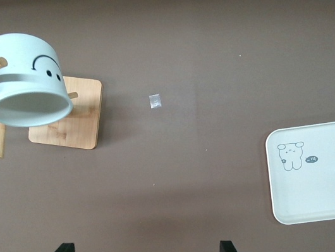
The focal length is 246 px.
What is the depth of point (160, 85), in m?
0.554
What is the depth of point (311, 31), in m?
0.535
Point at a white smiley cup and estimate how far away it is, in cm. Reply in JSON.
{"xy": [26, 83], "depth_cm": 27.0}
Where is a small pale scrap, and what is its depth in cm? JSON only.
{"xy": [155, 101], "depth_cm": 55.7}
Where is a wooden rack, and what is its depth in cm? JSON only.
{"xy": [74, 123], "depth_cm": 55.8}
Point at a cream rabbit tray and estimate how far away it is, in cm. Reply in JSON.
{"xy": [334, 191], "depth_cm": 55.2}
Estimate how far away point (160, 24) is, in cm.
54.7
